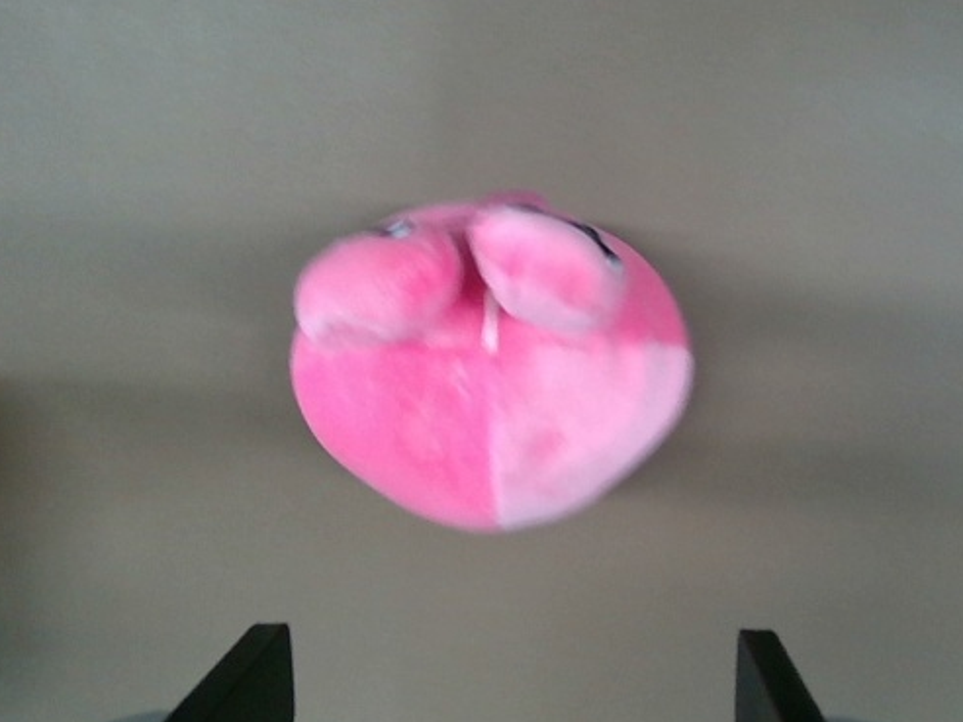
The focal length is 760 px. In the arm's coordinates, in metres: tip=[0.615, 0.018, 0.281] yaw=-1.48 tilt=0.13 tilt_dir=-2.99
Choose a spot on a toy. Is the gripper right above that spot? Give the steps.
Toy: pixel (492, 382)
Where the gripper would land: (539, 429)
Error right in the picture ≈ -0.018 m
Error up in the picture ≈ 0.022 m
Picture right, in the arm's axes = (cos(yaw), sin(yaw)) = (cos(-1.48), sin(-1.48)) = (0.091, -0.996)
Picture up, in the arm's axes = (-sin(yaw), cos(yaw)) = (0.996, 0.091)
Move = error right × picture right + error up × picture up = -0.018 × (0.091, -0.996) + 0.022 × (0.996, 0.091) = (0.020, 0.020) m
Goal = tip + move = (0.615, 0.018) + (0.020, 0.020) = (0.635, 0.038) m
Distance to move = √(0.020² + 0.020²) = 0.028 m
Lined up (within 0.02 m)? 0.028 ≥ 0.02, so no
